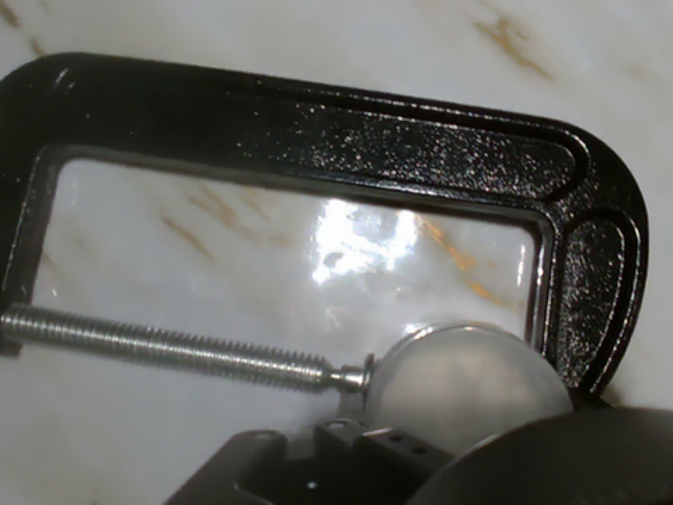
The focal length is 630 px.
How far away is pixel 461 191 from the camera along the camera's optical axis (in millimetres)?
272

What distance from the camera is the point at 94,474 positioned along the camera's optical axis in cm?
27.4

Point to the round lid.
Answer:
(459, 372)

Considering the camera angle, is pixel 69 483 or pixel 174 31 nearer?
pixel 69 483

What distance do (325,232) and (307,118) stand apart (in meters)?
0.050

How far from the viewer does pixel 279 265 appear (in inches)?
11.14

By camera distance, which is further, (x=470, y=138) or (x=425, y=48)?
(x=425, y=48)

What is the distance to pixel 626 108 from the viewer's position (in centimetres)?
28.8

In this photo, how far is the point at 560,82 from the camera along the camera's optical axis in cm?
29.0

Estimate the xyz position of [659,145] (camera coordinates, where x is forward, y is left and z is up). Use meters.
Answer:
(0.285, -0.147, 0.049)

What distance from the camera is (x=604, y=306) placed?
0.261m

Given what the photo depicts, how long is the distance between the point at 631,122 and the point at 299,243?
16.1 cm

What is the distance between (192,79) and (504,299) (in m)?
0.168

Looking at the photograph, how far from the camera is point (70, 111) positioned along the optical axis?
279mm

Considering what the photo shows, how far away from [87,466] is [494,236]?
0.202 meters

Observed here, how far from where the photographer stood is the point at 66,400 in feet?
0.912

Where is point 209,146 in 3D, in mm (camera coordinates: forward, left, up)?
(276, 55, 46)

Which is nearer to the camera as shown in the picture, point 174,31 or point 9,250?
point 9,250
